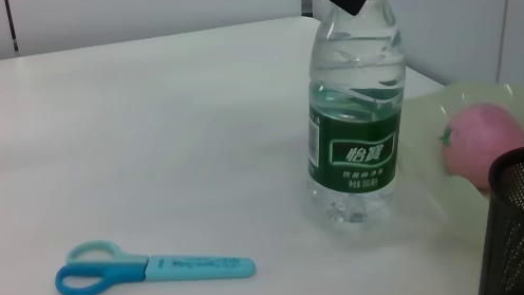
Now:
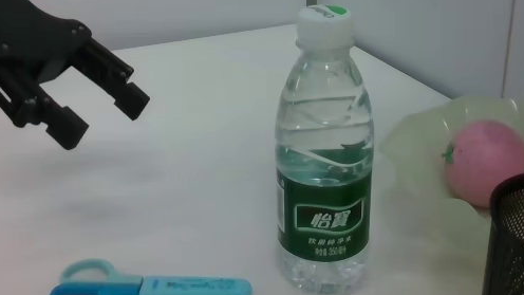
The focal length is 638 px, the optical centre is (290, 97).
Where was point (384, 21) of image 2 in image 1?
hidden
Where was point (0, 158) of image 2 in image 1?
[2, 146]
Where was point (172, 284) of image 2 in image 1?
[178, 264]
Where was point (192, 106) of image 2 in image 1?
[191, 95]
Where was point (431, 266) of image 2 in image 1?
[431, 245]
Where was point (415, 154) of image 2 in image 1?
[414, 137]
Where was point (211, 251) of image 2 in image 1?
[215, 232]
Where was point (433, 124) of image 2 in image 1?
[431, 108]
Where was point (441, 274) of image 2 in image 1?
[440, 252]
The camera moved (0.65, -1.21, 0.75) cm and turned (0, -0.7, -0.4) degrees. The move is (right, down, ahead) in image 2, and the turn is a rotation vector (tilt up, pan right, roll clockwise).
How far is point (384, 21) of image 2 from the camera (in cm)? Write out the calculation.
In image 1: hidden, so can't triangulate
Depth ~ 79.0 cm
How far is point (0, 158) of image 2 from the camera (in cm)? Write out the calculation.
In image 1: (2, 146)
Lens distortion: small
Corrected for the turn = (2, 146) rotated by (0, 0.7, 0.4) degrees = (11, 144)
Shift in y = 144 - 158 = -14 px
Pixels from centre = 144 - 97 = 47 px
Depth = (focal length * move down - pixels from centre * move ahead) / shift = (638 * (-1.21) - 47 * 0.75) / (-14) = (-771.98 - 35.25) / (-14) = -807.23 / (-14) = 57.7 cm
